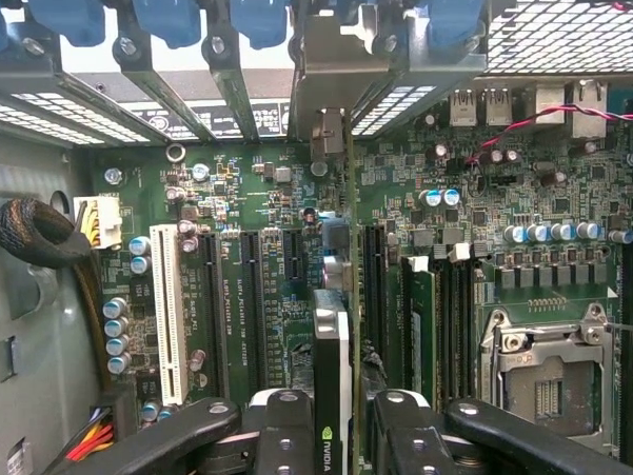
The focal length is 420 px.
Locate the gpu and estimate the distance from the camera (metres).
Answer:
(331, 380), 0.133 metres

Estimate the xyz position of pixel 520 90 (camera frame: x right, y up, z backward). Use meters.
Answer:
(0.095, 0.069, -0.192)

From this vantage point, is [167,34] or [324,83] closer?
[167,34]

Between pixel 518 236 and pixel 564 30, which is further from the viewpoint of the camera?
pixel 518 236

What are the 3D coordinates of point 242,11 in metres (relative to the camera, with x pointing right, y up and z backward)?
(-0.015, 0.047, -0.086)

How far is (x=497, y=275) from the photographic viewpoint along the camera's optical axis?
0.219 m

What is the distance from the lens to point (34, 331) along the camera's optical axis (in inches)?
6.33

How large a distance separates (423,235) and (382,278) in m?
0.031

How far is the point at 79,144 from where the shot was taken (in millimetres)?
185

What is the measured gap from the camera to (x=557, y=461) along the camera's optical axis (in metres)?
0.078

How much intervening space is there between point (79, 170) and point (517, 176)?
8.59 inches

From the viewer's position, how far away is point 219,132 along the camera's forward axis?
0.199m

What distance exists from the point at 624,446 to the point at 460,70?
247mm

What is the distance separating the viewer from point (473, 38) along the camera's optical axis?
3.90 inches

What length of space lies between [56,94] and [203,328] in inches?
5.17

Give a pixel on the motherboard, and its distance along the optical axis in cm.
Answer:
(241, 255), 20.7 cm

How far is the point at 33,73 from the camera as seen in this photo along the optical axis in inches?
3.69

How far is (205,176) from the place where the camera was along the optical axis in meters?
0.203
